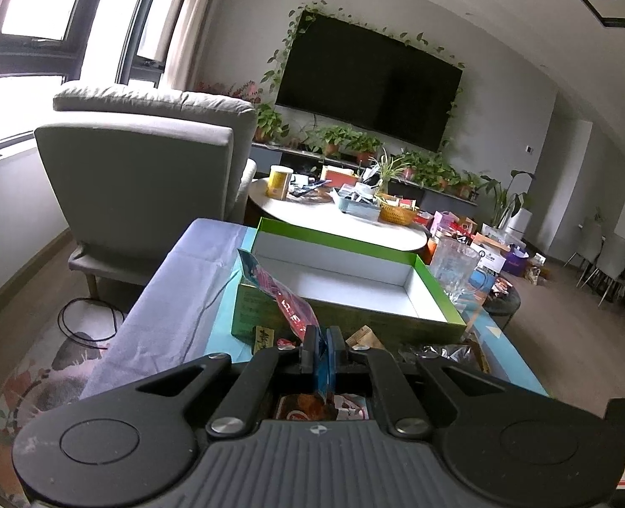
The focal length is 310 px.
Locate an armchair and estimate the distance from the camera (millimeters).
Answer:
[142, 176], 682 millimeters

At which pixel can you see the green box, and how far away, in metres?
[352,315], 0.337 metres

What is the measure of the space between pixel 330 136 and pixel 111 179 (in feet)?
7.148

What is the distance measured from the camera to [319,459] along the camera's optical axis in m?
0.049

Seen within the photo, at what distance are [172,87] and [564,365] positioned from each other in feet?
11.141

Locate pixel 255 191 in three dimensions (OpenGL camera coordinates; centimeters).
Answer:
(-22.8, 25.1, -122.9)

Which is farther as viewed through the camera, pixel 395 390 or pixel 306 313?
pixel 306 313

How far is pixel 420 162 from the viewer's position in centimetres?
277.8

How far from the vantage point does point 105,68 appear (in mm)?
1290

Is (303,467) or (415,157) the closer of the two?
(303,467)

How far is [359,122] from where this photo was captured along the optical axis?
2664 mm

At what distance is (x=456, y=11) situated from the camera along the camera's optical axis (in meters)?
2.173

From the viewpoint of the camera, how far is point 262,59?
7.614 feet

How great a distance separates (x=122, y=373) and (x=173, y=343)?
2.76 inches

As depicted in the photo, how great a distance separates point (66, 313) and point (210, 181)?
769mm

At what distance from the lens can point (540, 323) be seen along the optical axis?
6.143 feet

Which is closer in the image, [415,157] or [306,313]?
[306,313]

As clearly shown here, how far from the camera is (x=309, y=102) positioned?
2540 mm

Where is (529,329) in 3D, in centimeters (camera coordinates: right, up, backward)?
(150.0, -51.5, -175.8)

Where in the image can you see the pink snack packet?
[277, 292]
